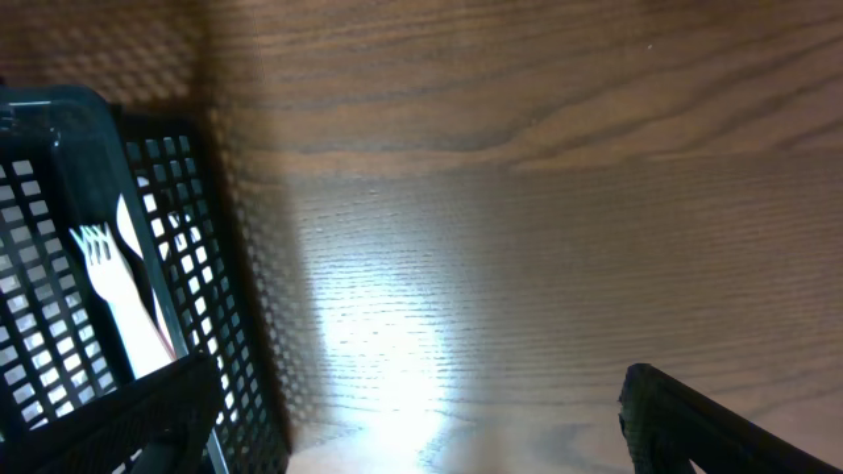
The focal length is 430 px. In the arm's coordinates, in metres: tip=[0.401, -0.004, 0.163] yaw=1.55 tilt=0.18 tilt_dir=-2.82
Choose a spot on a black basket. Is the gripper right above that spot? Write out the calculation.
Black basket: pixel (69, 171)
Spot straight below the gripper: (436, 219)
Error right in the picture: about -0.233 m
Error up in the picture: about 0.026 m
Picture right, in the arm's axes = (cos(yaw), sin(yaw)) = (cos(1.55), sin(1.55)) = (0.021, 1.000)
Picture up, in the arm's axes = (-sin(yaw), cos(yaw)) = (-1.000, 0.021)
Move = error right * picture right + error up * picture up = -0.233 * (0.021, 1.000) + 0.026 * (-1.000, 0.021) = (-0.031, -0.232) m
Target = tip + move = (0.401, -0.004) + (-0.031, -0.232) = (0.370, -0.236) m
Distance to move = sqrt((-0.031)^2 + (-0.232)^2) = 0.234 m
Lined up (within 0.02 m)? 0.234 >= 0.02, so no
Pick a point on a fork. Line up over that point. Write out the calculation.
Fork: pixel (109, 274)
Spot straight below the gripper: (436, 219)
Error right in the picture: about -0.209 m
Error up in the picture: about -0.038 m
Picture right, in the arm's axes = (cos(yaw), sin(yaw)) = (cos(1.55), sin(1.55)) = (0.021, 1.000)
Picture up, in the arm's axes = (-sin(yaw), cos(yaw)) = (-1.000, 0.021)
Move = error right * picture right + error up * picture up = -0.209 * (0.021, 1.000) + (-0.038) * (-1.000, 0.021) = (0.034, -0.210) m
Target = tip + move = (0.401, -0.004) + (0.034, -0.210) = (0.435, -0.214) m
Distance to move = sqrt(0.034^2 + (-0.210)^2) = 0.213 m
Already lined up (within 0.02 m)? 0.213 >= 0.02, so no
